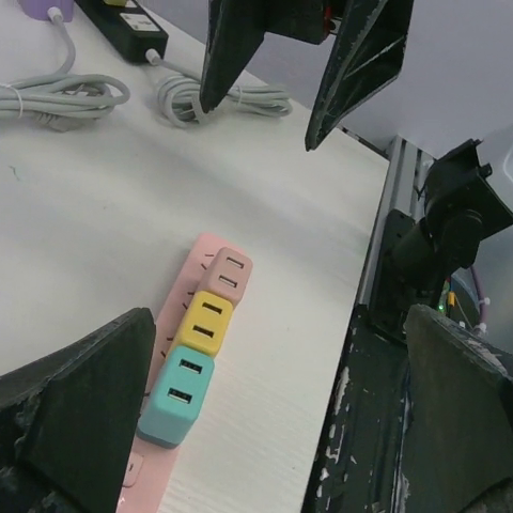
Operator: Which side of the gripper, from the camera's view, would a correct description put the pink socket strip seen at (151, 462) on, left or right?
Robot: Left.
Operator: Say the pink socket strip is blown rightward. Does it drift toward the edge or the middle of the image?
Robot: The middle.
Operator: Where should a robot be, left or right of the teal plug, to pull it away from the side edge of the picture it's nearest?
Robot: Right.
